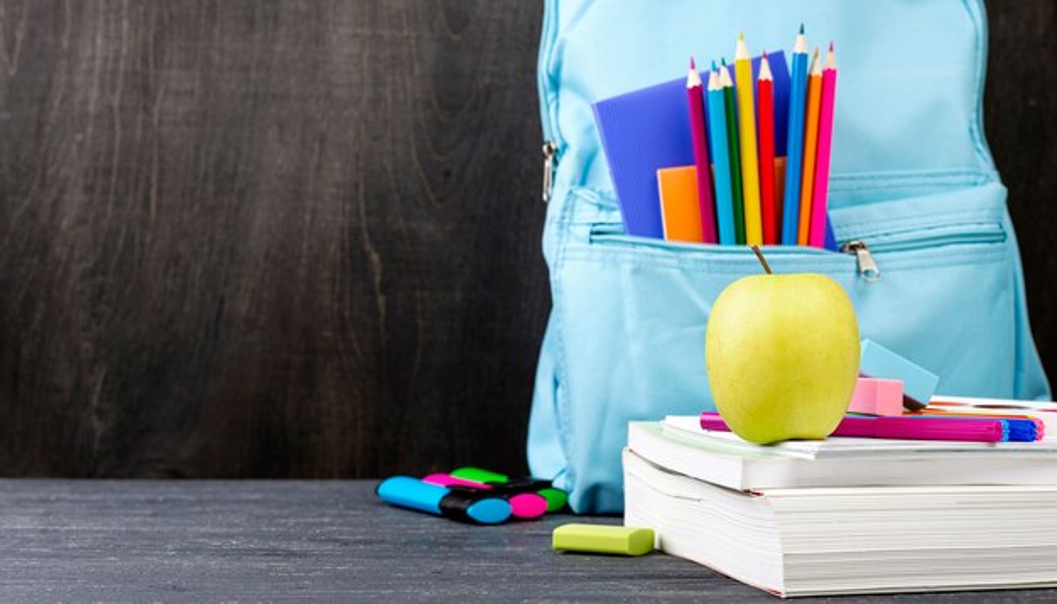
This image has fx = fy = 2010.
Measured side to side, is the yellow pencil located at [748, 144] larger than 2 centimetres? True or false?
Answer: false
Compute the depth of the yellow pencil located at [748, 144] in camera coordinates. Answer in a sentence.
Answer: The distance between the lens and the yellow pencil located at [748, 144] is 113.7 centimetres.
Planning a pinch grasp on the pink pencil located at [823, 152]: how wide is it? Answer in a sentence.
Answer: A grasp on the pink pencil located at [823, 152] requires a jaw opening of about 0.7 centimetres.
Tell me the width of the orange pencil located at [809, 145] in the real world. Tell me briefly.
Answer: The orange pencil located at [809, 145] is roughly 0.8 centimetres across.
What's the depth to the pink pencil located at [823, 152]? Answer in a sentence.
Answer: The depth of the pink pencil located at [823, 152] is 114.3 centimetres.
